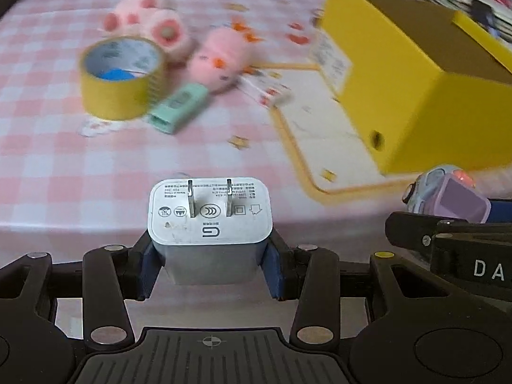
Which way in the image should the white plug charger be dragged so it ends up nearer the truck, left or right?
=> right
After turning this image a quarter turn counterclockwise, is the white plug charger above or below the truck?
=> below
